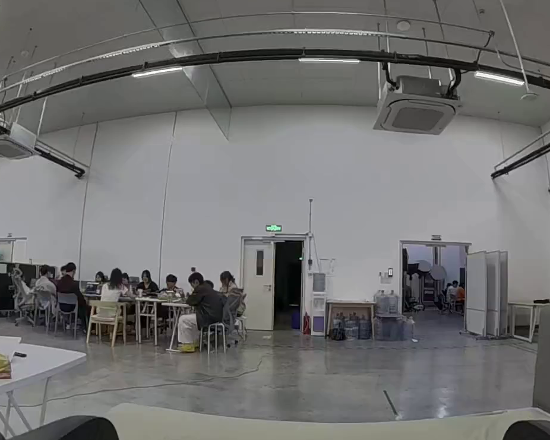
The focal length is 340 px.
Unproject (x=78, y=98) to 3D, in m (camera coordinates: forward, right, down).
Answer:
(7.233, -4.884, -3.090)

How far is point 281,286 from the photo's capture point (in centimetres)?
795.7

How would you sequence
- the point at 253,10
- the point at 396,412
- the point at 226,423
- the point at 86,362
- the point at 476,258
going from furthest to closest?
the point at 476,258
the point at 253,10
the point at 86,362
the point at 396,412
the point at 226,423

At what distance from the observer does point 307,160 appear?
306.82 inches

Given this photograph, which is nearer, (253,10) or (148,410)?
(148,410)

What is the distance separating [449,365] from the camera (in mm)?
3921

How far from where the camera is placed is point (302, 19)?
4.973m

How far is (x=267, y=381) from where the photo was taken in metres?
3.455

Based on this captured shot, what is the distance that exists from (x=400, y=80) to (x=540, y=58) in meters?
3.681

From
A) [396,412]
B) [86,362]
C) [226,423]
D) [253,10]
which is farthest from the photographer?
[253,10]

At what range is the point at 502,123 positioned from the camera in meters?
7.311

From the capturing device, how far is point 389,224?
288.05 inches

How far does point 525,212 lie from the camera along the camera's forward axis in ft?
22.568

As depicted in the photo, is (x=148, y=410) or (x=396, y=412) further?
(x=396, y=412)

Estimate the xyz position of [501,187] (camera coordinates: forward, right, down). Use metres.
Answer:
(7.090, 5.544, -0.959)

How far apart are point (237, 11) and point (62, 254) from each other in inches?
291.31

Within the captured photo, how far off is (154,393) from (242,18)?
17.920 feet

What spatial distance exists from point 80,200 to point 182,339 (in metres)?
5.879

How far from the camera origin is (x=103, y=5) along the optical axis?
14.197 ft

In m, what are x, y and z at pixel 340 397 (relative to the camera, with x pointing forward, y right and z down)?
(2.876, 0.604, 1.694)

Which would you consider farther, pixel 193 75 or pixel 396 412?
pixel 193 75

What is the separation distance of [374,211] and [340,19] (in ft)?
13.736

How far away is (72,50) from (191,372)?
5985mm
